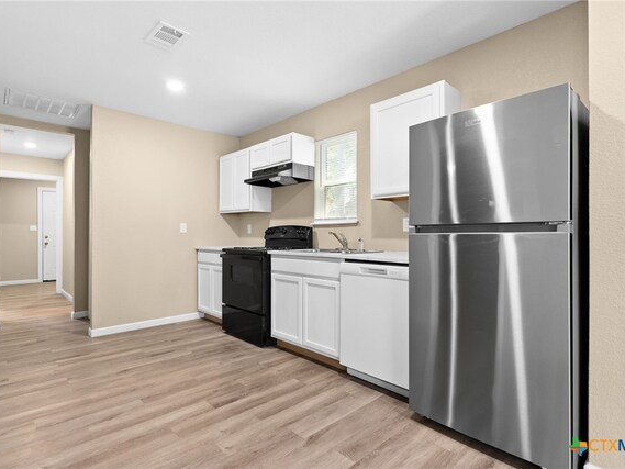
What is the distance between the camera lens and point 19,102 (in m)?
3.75

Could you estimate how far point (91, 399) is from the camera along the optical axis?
92.2 inches

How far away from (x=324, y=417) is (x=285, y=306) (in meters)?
1.25

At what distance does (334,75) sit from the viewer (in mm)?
3122

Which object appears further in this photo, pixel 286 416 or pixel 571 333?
pixel 286 416

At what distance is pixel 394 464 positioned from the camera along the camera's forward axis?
5.48ft

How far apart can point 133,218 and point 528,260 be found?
3.98 metres

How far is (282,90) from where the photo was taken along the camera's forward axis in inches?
137

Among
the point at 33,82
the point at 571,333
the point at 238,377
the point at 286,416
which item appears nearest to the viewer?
the point at 571,333

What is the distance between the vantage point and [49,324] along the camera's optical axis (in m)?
4.33

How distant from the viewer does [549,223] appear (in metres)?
1.56

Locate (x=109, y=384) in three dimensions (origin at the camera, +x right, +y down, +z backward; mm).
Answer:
(-1476, 1094, -2566)

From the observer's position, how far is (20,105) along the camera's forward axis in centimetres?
385

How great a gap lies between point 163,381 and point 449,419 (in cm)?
199

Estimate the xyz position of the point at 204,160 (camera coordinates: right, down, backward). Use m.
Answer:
(-1.45, -0.99, -4.77)

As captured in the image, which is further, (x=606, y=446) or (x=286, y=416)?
(x=286, y=416)

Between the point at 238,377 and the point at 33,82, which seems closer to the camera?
the point at 238,377

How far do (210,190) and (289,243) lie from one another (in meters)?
1.57

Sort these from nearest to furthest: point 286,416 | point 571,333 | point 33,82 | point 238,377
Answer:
point 571,333
point 286,416
point 238,377
point 33,82

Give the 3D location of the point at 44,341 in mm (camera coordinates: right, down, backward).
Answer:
(-2777, 1105, -3656)

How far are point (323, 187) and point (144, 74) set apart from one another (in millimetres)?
1966

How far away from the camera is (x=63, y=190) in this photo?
670 cm

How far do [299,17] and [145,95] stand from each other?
2.04 m
